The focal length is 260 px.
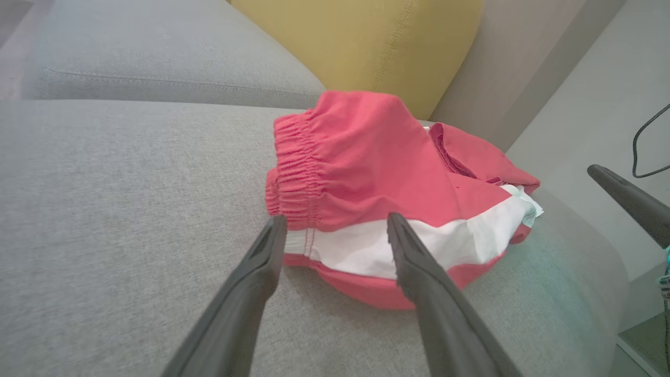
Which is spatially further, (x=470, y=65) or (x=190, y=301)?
(x=470, y=65)

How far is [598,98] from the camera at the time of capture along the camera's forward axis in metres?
0.675

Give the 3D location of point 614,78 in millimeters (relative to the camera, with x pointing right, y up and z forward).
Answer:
(758, 328, 643)

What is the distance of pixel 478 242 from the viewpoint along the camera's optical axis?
0.193 meters

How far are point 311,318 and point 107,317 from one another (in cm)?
10.3

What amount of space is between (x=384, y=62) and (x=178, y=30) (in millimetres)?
441

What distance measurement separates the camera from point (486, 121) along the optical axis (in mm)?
702

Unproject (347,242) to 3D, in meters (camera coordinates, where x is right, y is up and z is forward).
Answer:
(0.007, -0.024, 0.143)

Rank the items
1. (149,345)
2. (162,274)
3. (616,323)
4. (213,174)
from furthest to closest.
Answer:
(616,323) → (213,174) → (162,274) → (149,345)

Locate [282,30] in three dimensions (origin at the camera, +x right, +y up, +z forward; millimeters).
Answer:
(-174, 570, 848)

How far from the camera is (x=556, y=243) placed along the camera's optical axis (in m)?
0.345

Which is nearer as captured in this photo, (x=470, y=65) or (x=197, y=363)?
(x=197, y=363)

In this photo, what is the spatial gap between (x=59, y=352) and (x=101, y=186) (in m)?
0.108

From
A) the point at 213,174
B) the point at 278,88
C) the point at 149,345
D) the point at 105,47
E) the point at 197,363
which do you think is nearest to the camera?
the point at 197,363

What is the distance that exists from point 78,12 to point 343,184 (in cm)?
70.2

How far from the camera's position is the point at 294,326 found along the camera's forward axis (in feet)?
0.478

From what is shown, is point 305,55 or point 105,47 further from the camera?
point 305,55

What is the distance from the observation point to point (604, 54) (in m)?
0.658

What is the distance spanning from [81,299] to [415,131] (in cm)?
21.0

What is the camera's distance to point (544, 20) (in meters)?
0.561

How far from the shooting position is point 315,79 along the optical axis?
65.6cm

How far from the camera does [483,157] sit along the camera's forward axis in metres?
0.371

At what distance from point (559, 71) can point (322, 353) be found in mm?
928
